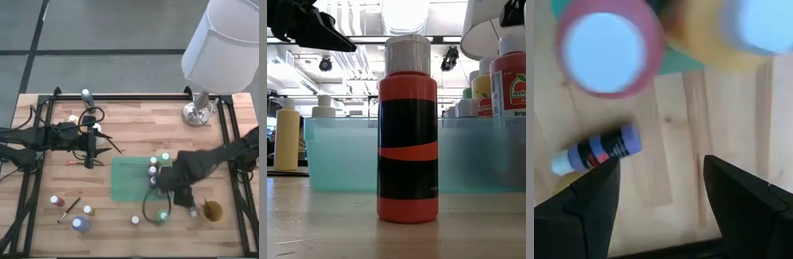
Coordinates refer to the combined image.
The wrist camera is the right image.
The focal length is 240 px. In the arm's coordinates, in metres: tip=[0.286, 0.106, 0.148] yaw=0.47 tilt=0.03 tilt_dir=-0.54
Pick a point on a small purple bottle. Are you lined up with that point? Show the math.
Small purple bottle: at (597, 152)
Going straight down, the gripper lands at: (652, 89)
Error right in the picture ≈ -0.060 m
Error up in the picture ≈ -0.063 m
Picture right, in the arm's axes = (cos(yaw), sin(yaw)) = (cos(0.47), sin(0.47)) = (0.892, 0.453)
Picture up, in the arm's axes = (-sin(yaw), cos(yaw)) = (-0.453, 0.892)
Move = error right × picture right + error up × picture up = -0.060 × (0.892, 0.453) + (-0.063) × (-0.453, 0.892) = (-0.025, -0.083) m
Goal = tip + move = (0.286, 0.106) + (-0.025, -0.083) = (0.261, 0.023) m
Distance to move = √((-0.025)² + (-0.083)²) = 0.087 m
Lined up (within 0.02 m)? 0.087 ≥ 0.02, so no
